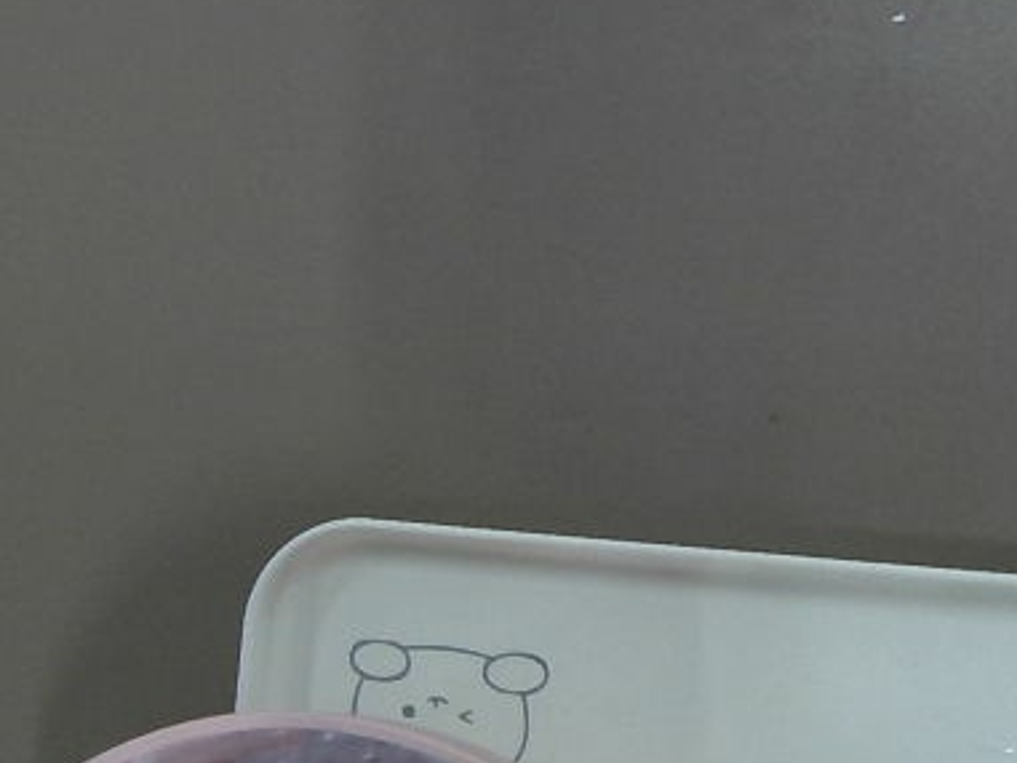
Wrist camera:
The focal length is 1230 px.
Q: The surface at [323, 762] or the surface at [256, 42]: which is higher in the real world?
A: It's the surface at [323, 762].
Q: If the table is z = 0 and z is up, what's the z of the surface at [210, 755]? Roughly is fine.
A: Its height is 8 cm.
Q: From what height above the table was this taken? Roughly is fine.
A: The camera is at 36 cm.
